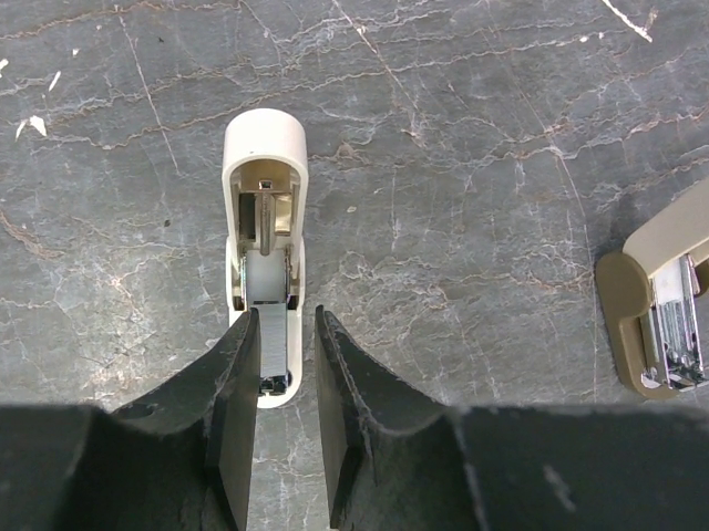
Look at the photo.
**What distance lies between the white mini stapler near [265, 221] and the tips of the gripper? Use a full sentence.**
The distance from the fingertips to the white mini stapler near [265, 221] is 3.2 centimetres.

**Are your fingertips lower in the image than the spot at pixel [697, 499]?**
No.

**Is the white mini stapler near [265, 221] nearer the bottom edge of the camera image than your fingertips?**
No.

